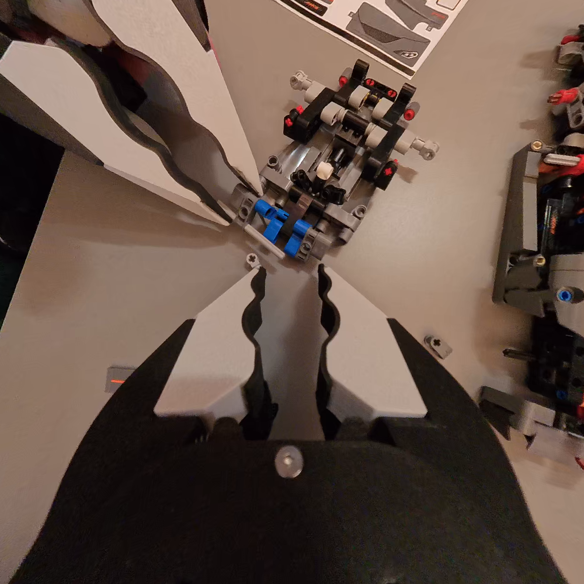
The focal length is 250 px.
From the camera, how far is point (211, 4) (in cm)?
18.4

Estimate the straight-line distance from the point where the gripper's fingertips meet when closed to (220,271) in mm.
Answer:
53

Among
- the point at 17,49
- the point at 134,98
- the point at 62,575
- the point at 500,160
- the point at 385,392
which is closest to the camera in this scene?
the point at 62,575

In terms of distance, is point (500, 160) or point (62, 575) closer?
point (62, 575)

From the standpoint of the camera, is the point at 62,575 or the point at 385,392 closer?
the point at 62,575

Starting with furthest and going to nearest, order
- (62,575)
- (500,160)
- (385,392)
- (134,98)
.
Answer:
(500,160) > (134,98) > (385,392) > (62,575)

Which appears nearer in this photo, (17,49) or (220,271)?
(17,49)

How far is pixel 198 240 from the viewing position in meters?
0.17

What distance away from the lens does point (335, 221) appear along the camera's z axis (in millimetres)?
152

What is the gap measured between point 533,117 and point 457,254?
0.350 ft

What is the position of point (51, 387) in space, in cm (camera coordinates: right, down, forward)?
(-16.5, 6.6, 16.9)

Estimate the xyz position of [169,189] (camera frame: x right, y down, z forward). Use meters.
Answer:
(-0.064, -0.054, 0.128)

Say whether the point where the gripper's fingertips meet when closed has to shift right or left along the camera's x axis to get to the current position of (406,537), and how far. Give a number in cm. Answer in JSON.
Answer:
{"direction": "right", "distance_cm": 1.8}

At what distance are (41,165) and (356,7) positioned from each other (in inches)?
10.55

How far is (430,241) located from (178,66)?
0.16m

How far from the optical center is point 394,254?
163 millimetres

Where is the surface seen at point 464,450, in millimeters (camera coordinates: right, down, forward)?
(39, 36, 55)

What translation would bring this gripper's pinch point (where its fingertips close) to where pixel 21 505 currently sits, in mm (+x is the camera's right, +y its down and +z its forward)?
(-181, 157, 11)

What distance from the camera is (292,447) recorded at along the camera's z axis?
0.171 feet

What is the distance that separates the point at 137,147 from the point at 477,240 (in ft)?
0.66

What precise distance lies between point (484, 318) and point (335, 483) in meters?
0.16

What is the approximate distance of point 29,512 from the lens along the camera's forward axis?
0.533ft

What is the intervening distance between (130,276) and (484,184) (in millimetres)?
249

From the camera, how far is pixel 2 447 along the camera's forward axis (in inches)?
6.57

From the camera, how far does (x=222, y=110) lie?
11.5 cm

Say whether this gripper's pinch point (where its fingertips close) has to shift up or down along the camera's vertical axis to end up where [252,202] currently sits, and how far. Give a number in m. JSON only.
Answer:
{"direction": "up", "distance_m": 0.039}

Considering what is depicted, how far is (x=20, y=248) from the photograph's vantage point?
177 mm
